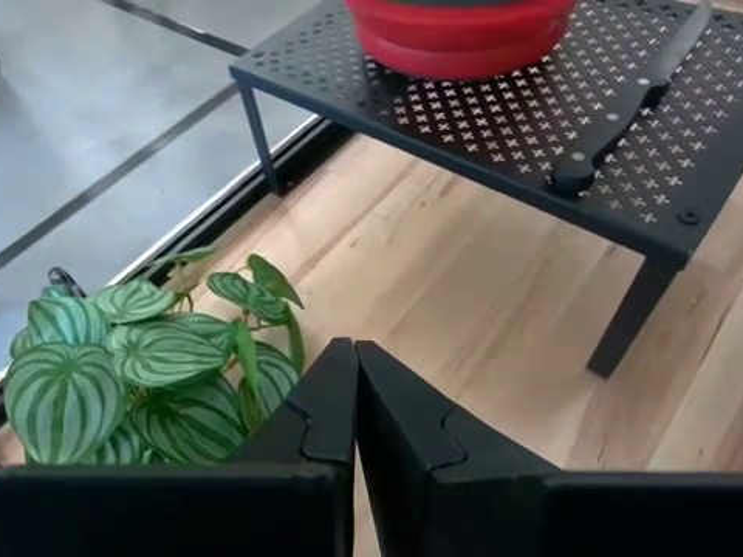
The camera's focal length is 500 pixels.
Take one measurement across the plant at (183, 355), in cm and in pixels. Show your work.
True span: about 17.7 cm
Edge pixels: (11, 355), (304, 355)
Span in the image = 304 - 11 = 293 px
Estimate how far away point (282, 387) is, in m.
0.28
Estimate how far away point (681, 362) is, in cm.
33.3
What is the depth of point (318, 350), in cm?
38.0
